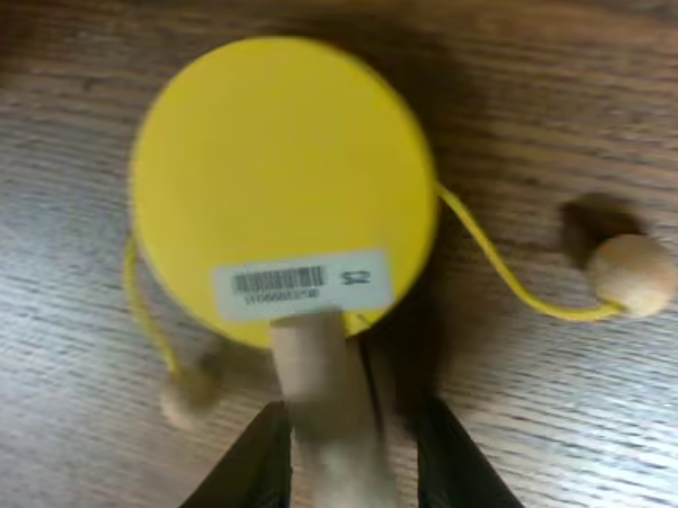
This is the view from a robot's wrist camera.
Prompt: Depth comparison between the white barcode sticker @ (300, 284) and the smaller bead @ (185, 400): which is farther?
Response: The smaller bead

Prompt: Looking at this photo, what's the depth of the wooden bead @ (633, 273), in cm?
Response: 7.8 cm

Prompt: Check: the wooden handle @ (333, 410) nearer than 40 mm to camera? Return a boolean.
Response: False

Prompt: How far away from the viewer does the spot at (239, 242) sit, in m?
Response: 0.080 m

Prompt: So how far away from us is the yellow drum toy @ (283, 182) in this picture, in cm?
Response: 7.7 cm

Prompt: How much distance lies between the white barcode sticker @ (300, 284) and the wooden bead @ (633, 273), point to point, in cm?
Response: 5.2 cm

